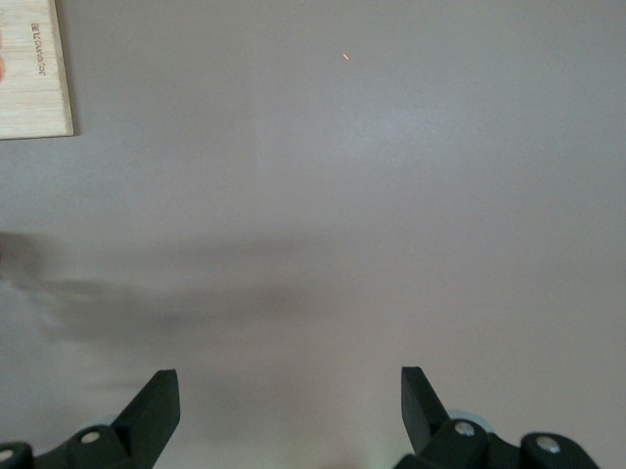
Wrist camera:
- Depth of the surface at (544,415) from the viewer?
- 62.0 centimeters
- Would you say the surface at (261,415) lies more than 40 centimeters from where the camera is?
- Yes
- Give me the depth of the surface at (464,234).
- 58.0 centimeters
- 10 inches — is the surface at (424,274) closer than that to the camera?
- No
